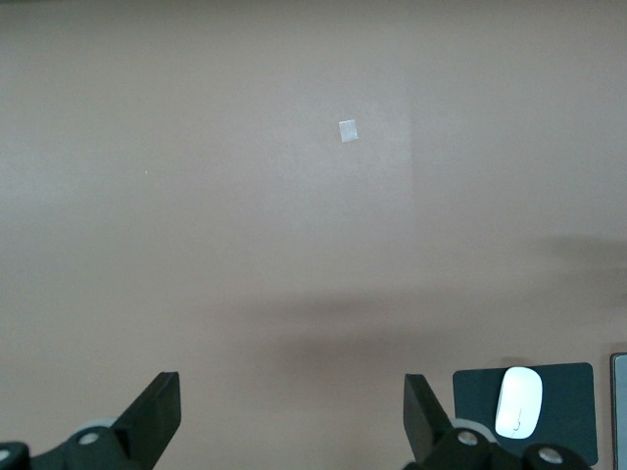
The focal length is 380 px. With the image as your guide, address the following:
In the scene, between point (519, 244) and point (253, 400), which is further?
point (253, 400)

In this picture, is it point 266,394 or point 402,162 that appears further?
point 266,394

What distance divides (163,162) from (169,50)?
0.556 ft

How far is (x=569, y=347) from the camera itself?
0.56m

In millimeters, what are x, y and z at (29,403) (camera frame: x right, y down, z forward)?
(-491, 282, 645)

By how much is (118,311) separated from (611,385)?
0.77 m

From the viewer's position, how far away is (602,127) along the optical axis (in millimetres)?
535

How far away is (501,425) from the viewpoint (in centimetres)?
56.2

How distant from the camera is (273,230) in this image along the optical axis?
586mm

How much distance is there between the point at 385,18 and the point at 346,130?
169 millimetres

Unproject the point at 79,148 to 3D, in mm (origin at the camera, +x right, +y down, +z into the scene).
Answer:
(-377, -145, 600)

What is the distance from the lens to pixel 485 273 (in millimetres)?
565

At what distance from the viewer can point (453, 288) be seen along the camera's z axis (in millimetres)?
571

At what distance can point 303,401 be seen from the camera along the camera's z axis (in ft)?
1.98

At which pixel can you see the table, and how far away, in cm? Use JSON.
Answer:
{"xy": [294, 215], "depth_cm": 58.1}

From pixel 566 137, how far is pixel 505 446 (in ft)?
1.55

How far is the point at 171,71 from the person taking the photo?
1.896 feet
